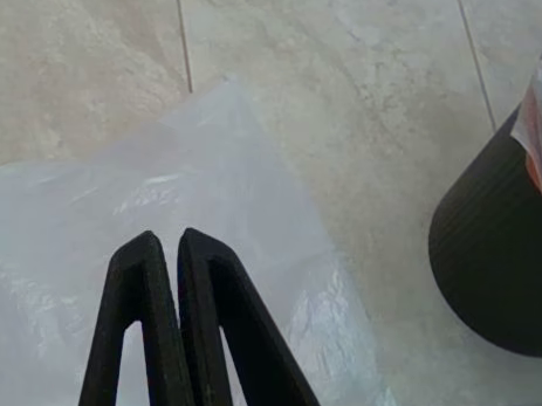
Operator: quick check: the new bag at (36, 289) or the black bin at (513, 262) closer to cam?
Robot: The new bag.
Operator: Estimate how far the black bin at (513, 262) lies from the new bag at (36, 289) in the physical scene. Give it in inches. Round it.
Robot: 14 inches.
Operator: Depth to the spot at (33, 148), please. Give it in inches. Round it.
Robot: 29 inches.
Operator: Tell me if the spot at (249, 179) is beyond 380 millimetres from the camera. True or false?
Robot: True.
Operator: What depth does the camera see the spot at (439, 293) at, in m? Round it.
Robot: 0.78 metres.
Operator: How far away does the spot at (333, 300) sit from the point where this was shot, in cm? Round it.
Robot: 67 centimetres.
